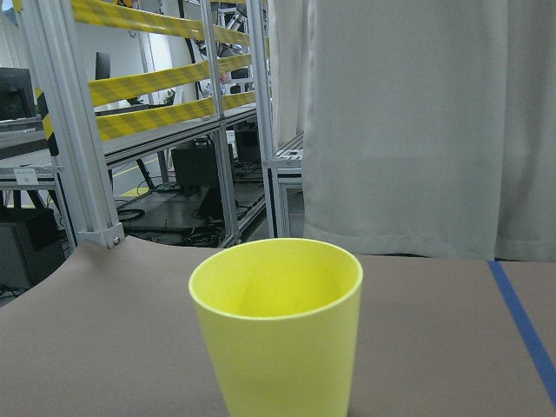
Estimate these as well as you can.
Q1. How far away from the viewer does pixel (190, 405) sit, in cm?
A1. 23.3 cm

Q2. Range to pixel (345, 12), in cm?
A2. 84.7 cm

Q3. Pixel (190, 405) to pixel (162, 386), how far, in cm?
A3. 2.7 cm

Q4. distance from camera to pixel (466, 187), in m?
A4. 0.856 m

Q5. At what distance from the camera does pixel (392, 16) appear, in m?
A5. 0.838 m

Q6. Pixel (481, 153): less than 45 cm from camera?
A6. no

